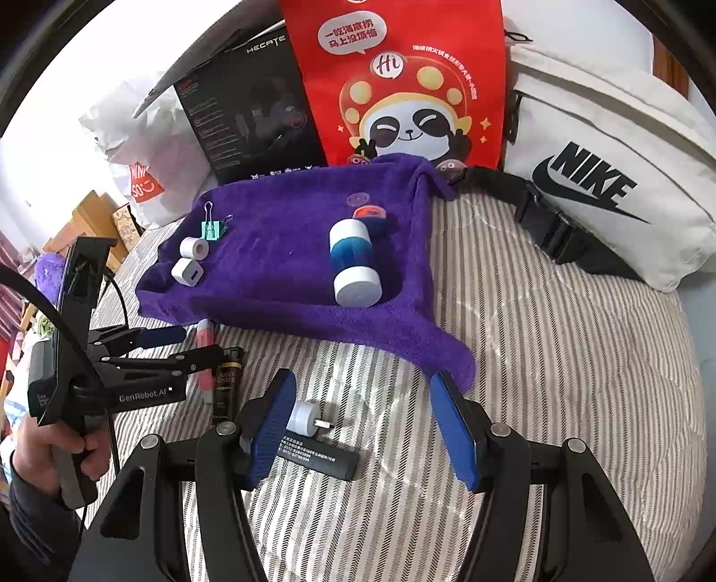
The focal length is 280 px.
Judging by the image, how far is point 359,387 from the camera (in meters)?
0.19

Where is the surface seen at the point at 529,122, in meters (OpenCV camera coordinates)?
(0.179, -0.198, 0.210)

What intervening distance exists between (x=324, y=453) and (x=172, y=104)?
0.54 metres

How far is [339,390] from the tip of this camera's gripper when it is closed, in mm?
69

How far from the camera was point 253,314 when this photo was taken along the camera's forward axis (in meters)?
0.21

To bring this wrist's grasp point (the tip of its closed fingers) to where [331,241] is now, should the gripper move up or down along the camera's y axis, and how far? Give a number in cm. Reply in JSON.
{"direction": "up", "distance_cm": 9.1}

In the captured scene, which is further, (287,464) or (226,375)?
(226,375)

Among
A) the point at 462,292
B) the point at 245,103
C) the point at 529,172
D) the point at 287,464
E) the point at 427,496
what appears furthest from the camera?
the point at 245,103

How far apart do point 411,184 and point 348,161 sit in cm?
9.8

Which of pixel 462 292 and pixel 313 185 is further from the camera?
pixel 313 185

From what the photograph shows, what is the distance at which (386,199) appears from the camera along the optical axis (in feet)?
0.98

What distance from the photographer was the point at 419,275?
19.2 centimetres

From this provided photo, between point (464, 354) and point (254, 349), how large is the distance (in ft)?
0.55

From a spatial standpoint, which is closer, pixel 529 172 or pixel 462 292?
pixel 462 292

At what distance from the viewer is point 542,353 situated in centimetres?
17.5

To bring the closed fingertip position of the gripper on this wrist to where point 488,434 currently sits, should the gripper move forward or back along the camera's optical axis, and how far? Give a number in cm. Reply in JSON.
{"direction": "back", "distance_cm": 5.8}

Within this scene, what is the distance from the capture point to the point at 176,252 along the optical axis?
1.005 feet

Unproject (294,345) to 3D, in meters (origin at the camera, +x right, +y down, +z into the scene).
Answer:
(-0.057, 0.034, 0.220)

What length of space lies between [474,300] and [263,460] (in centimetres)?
19.5

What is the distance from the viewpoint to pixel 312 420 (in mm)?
166

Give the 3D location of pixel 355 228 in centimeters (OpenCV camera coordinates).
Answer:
(-0.7, -6.5, 23.0)

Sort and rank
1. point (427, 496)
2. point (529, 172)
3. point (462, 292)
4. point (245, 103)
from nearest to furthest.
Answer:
1. point (427, 496)
2. point (462, 292)
3. point (529, 172)
4. point (245, 103)

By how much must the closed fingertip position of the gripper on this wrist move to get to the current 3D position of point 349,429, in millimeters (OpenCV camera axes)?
(-11, 48, 45)

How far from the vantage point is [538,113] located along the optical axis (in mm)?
192

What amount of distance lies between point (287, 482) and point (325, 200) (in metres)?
0.30

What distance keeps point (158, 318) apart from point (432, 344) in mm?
311

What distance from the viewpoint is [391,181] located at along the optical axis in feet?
0.96
